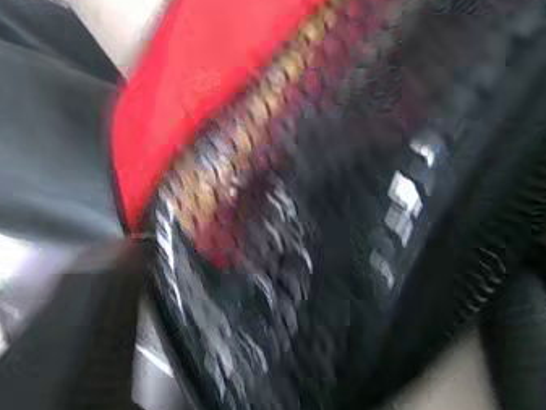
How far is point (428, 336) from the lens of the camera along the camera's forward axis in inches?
3.01

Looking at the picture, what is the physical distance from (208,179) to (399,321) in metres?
0.057

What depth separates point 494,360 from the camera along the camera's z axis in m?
0.079

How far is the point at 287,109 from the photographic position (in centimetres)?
11.1

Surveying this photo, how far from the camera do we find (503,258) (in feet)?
0.245

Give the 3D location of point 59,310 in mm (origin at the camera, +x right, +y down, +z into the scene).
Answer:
(-26, 13, 75)

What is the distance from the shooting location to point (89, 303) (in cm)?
7.6

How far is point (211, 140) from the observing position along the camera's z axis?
126 millimetres

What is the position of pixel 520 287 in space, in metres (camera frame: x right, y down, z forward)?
(0.029, 0.010, 0.076)

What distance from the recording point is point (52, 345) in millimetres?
70

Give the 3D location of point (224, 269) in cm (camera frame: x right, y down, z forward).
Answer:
(-0.8, 1.1, 11.1)

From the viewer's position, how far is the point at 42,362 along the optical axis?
0.222 feet

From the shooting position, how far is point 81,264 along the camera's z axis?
0.085 metres
